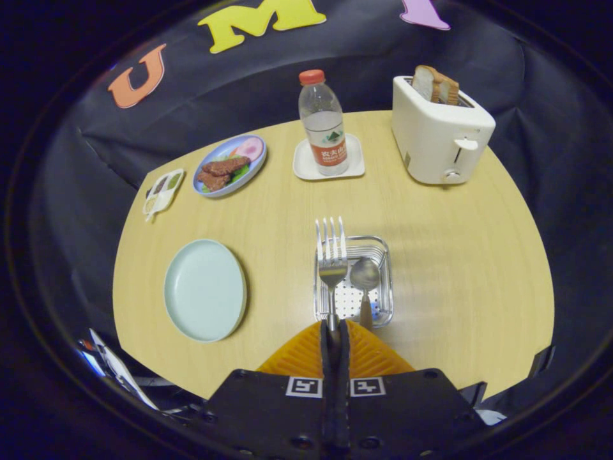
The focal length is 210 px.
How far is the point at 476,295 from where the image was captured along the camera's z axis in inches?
8.21

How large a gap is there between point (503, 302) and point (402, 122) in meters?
0.398

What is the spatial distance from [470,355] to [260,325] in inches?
12.94

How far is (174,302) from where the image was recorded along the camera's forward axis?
12.97 inches

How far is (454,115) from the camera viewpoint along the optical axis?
17.5cm

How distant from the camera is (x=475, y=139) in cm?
18.7

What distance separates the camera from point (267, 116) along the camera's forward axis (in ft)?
1.897

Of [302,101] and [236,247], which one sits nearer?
[302,101]

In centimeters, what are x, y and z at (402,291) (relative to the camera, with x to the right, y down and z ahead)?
(13.0, 9.8, 24.9)

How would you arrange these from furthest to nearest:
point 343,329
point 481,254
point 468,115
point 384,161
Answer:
point 384,161 > point 481,254 > point 468,115 > point 343,329

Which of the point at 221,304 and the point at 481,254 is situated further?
the point at 221,304

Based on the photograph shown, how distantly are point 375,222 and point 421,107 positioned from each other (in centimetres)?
21.7

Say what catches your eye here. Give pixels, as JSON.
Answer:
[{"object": "fork", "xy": [331, 259]}, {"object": "wire cutlery holder", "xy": [386, 300]}]

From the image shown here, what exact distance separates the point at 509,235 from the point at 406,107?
31.8 centimetres

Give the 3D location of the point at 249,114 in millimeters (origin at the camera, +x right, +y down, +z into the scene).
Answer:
(-206, -439, 563)

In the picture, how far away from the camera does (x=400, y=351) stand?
0.685 feet

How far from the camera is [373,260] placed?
0.272 m

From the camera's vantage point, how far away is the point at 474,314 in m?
0.196
